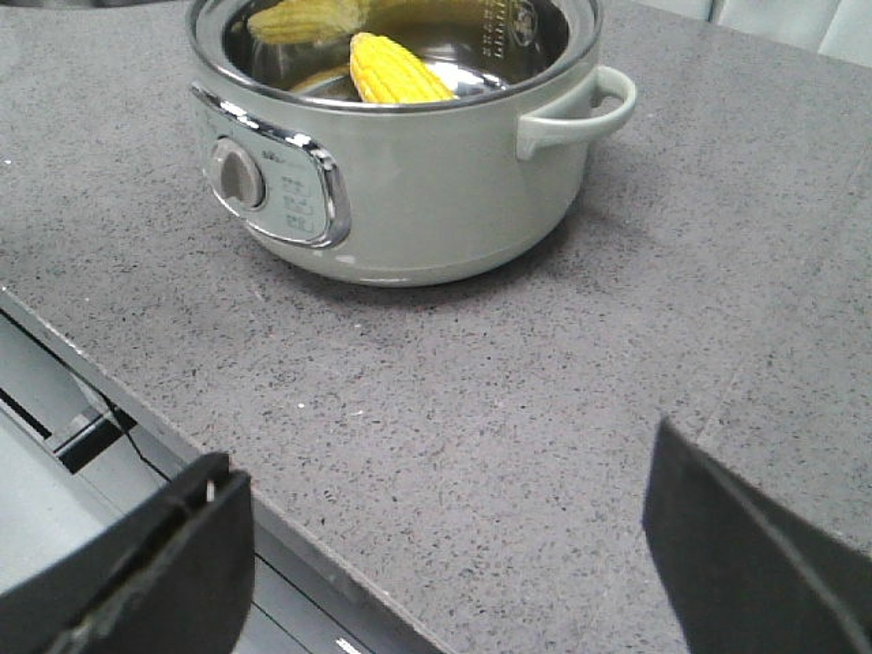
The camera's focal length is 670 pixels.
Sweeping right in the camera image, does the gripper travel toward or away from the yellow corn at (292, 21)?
away from
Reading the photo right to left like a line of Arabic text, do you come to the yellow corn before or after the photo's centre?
after
